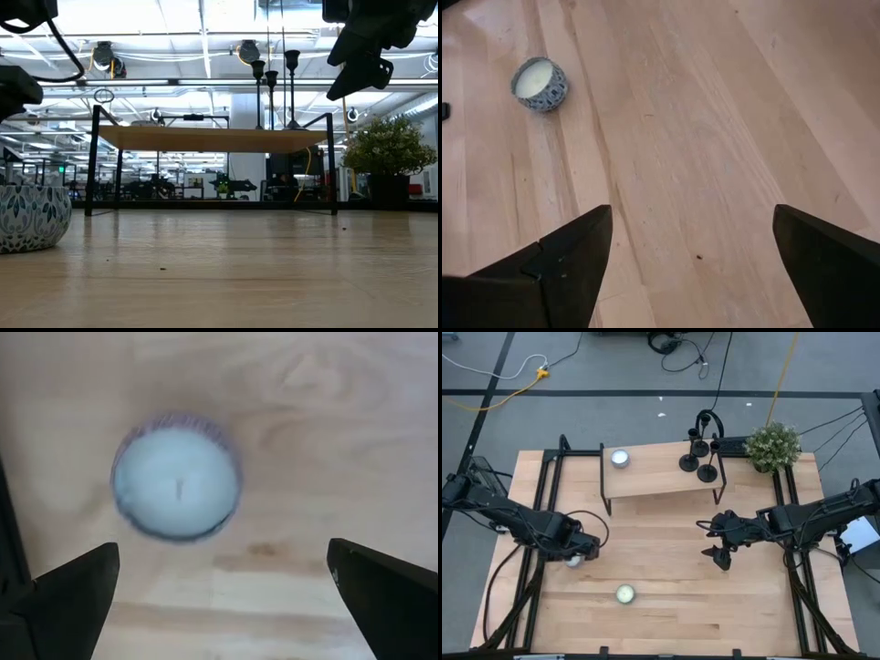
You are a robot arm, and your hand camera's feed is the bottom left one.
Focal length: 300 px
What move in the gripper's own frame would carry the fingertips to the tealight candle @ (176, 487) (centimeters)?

1.8 cm left, 1.4 cm up, 3.1 cm forward.

